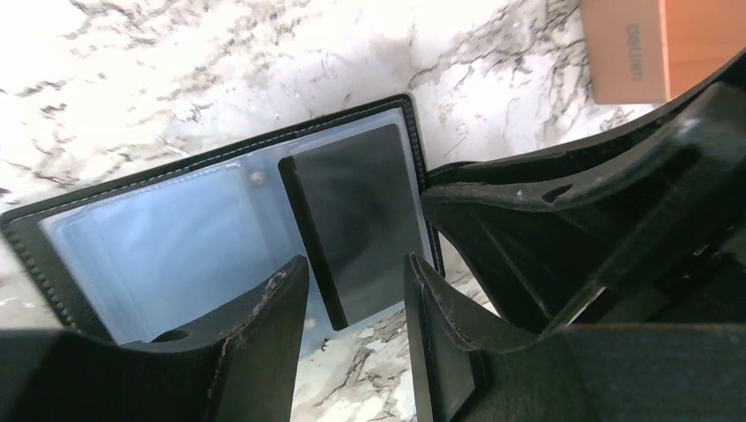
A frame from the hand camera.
* **required lateral move for the card holder seen at column 151, row 245:** Left.
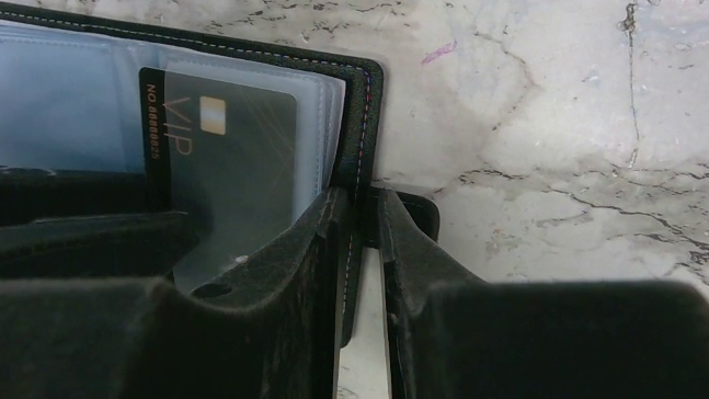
* **required lateral move for the dark VIP card seen at column 218, row 125:** Left.
